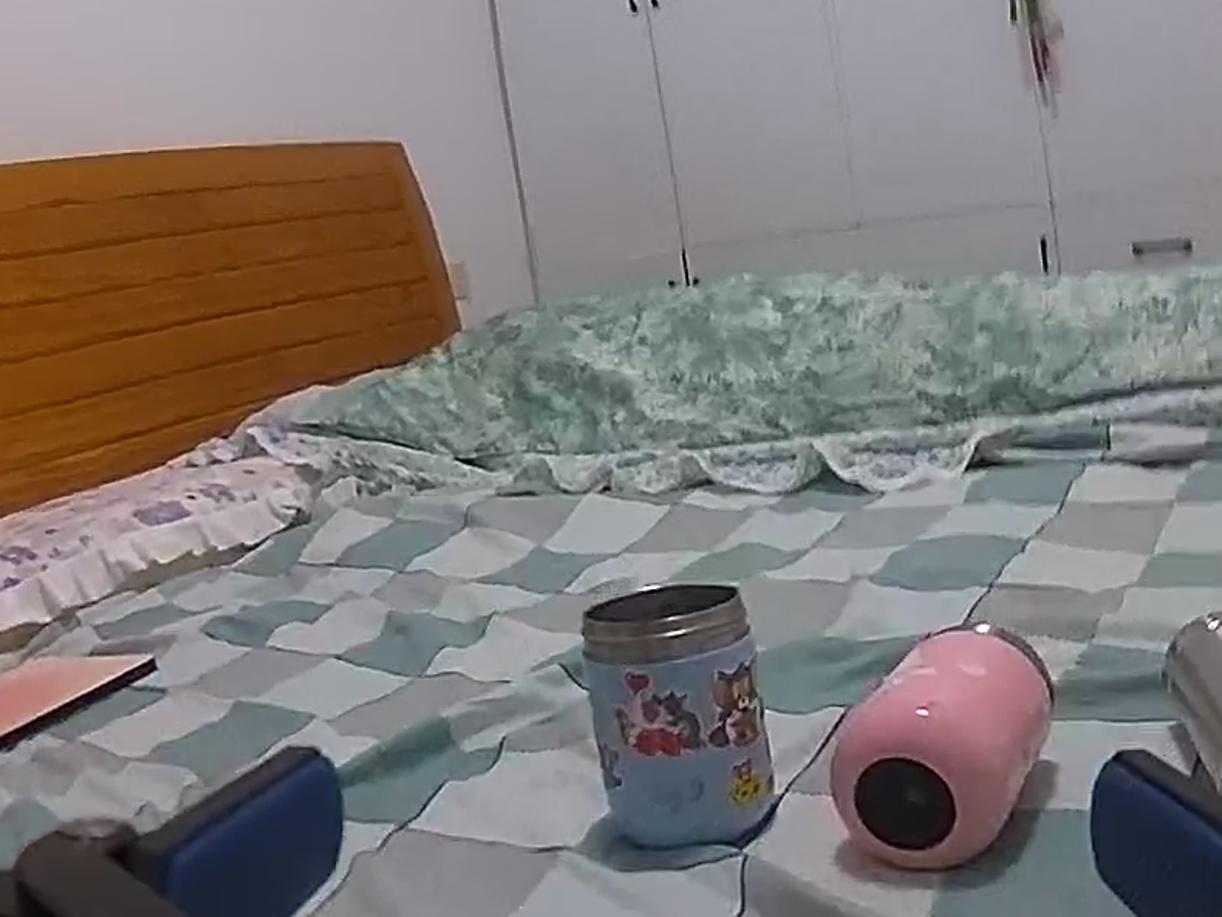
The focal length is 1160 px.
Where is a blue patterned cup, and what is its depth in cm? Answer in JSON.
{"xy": [670, 657], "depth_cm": 51.0}
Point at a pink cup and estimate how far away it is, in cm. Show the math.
Pixel: (936, 756)
Opposite edges: (859, 704), (1023, 786)
Apparent size = √((1023 - 859)² + (786 - 704)²) = 183 px
Actual size ≈ 8.0 cm
Distance from the camera = focal length × actual size / apparent size = 1160 × 8.0 / 183 = 50.7 cm
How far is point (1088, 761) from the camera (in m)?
0.545
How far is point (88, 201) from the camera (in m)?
1.633
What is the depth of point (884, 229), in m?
2.395
